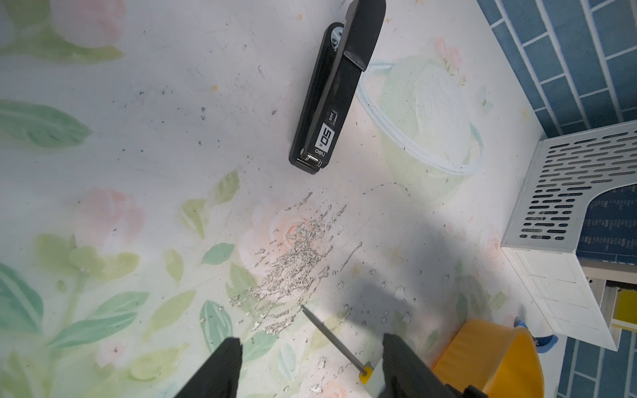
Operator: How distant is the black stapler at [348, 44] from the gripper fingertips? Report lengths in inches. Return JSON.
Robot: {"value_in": 7.9}
